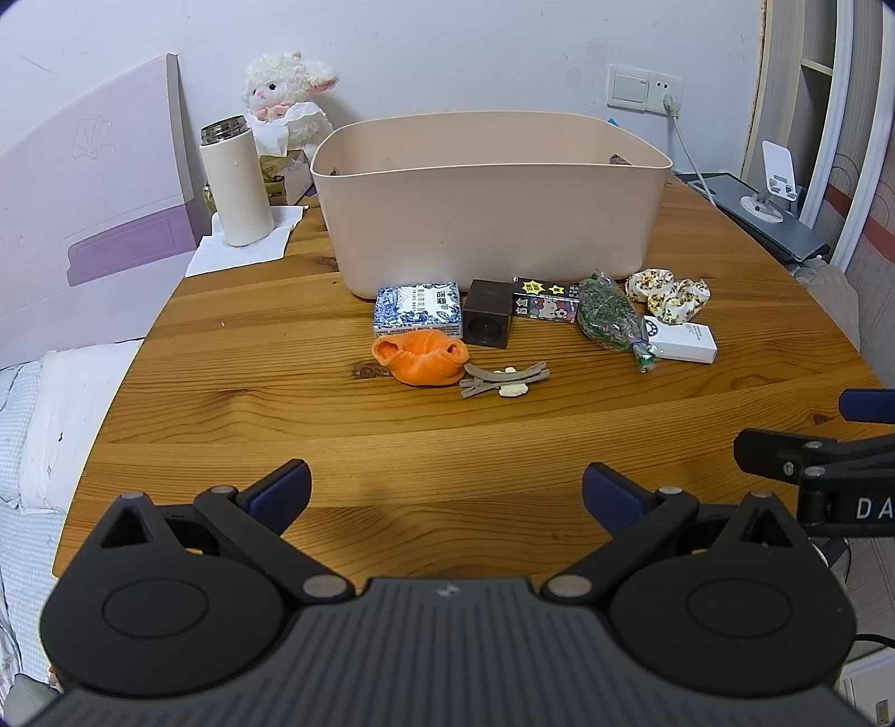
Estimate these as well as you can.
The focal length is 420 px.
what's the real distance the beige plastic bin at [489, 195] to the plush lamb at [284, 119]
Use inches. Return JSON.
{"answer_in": 16.9}

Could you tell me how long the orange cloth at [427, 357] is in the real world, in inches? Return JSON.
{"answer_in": 2.4}

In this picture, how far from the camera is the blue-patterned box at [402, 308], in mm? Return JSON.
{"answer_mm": 305}

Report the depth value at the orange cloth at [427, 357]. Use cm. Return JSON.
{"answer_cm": 26.7}

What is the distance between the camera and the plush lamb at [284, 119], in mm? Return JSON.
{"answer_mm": 501}

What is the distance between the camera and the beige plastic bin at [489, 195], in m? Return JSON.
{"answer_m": 0.272}

